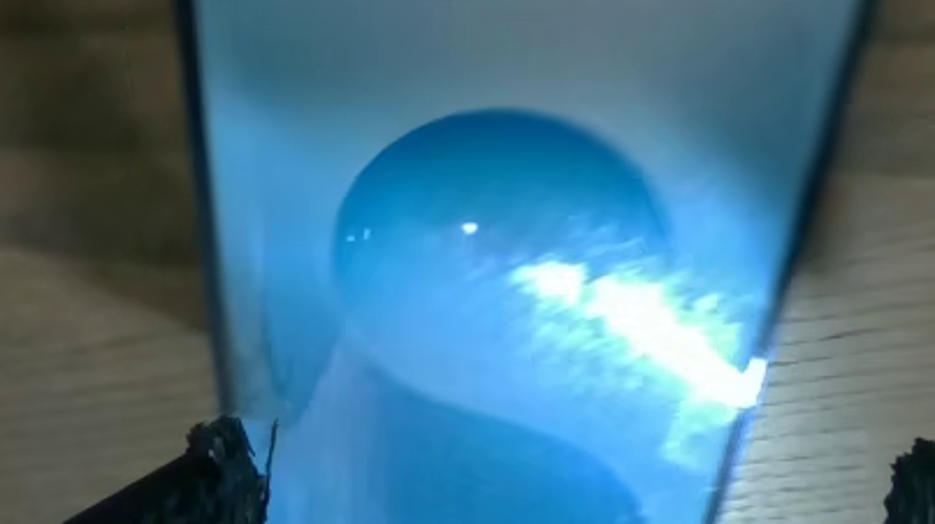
In the wrist-mounted camera's picture, how far above or below the tool's aim does the phone at (518, 38) appear? [inches]
up by 2.1 inches
What lateral offset separates the phone at (518, 38) from the gripper's fingertips? [inches]
left by 0.2 inches
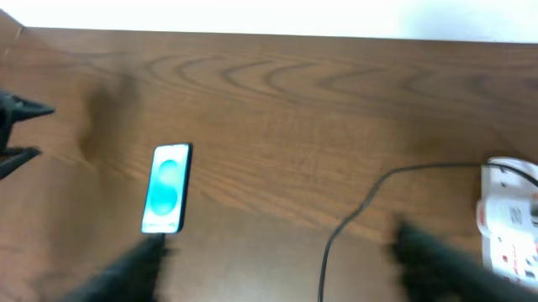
What lateral offset separates the phone at (163, 216) from the gripper's fingertips? [inches]
left by 6.9 inches
